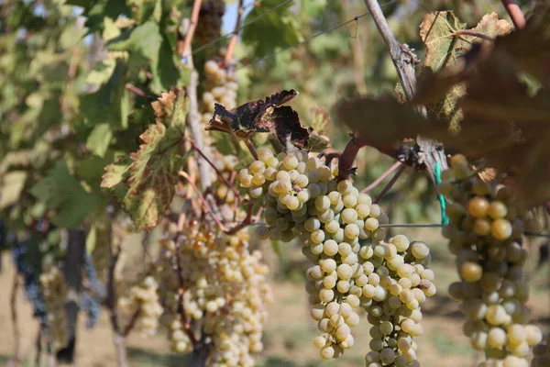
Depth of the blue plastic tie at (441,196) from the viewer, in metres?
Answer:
Approximately 0.695m.
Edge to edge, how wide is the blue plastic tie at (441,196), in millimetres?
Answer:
Approximately 5mm.
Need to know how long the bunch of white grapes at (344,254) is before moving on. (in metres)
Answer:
Approximately 0.198m.
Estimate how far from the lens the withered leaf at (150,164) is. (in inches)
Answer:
Approximately 31.7in.
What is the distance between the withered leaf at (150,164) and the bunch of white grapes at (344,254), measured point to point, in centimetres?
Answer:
Approximately 22.8cm.
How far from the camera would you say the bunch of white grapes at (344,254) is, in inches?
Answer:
Approximately 26.2in.
